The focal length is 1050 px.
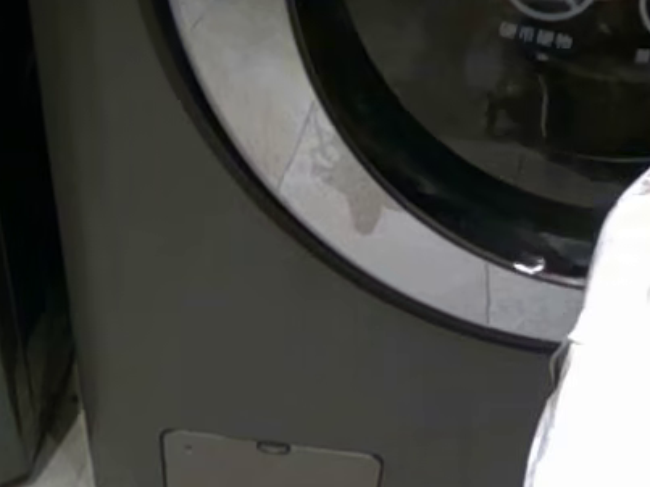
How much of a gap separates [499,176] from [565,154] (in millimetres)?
42

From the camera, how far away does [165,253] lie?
70.2 cm

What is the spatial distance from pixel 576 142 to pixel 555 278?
0.308 ft

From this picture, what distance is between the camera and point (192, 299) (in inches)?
28.56

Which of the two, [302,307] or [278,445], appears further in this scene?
[278,445]

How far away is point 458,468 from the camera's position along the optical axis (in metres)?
0.817

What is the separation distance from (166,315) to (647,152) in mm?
332

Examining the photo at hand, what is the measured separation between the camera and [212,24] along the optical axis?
0.576 m

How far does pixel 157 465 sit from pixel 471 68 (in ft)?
1.402

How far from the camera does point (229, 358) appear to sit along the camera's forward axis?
760 mm

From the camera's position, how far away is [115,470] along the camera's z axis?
0.882 meters

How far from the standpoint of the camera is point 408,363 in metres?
0.739

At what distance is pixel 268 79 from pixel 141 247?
6.46 inches

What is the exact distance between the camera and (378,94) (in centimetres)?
60.5

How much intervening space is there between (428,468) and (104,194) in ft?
1.047

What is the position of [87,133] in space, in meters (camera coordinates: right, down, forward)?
(-0.128, -0.062, 0.655)

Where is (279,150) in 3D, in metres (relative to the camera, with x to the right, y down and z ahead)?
(-0.022, -0.052, 0.620)

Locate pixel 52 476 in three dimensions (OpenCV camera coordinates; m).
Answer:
(-0.220, 0.196, 0.966)

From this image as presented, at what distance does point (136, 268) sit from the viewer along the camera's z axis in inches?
28.24

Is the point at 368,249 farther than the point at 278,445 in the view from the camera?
No
